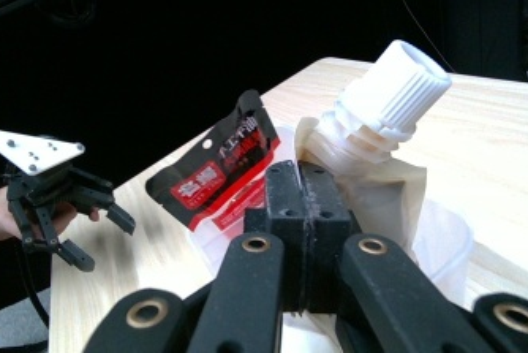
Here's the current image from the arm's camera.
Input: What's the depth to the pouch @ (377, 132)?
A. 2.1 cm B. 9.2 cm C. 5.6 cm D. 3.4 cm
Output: B.
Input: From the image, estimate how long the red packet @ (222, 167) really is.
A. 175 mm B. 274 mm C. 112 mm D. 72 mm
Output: C.
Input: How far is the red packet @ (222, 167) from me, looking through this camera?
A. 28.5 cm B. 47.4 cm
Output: A.
